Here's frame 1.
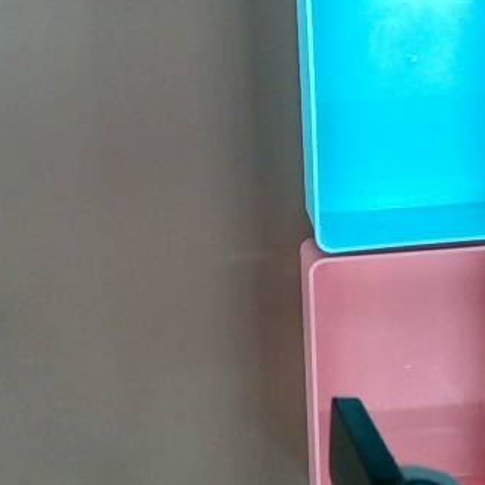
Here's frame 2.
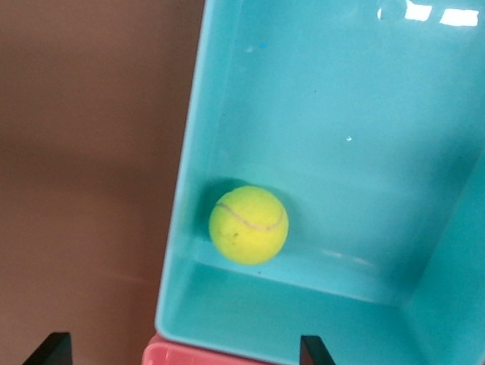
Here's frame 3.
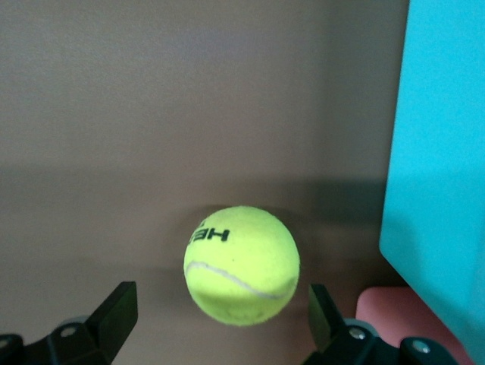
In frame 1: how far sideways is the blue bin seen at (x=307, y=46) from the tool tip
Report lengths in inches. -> 4.0 in right or so.
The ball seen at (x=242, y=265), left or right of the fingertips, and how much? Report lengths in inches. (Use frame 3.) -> Probably 0.4 in right.
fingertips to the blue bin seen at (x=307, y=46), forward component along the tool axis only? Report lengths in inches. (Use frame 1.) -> Something like 13.1 in.
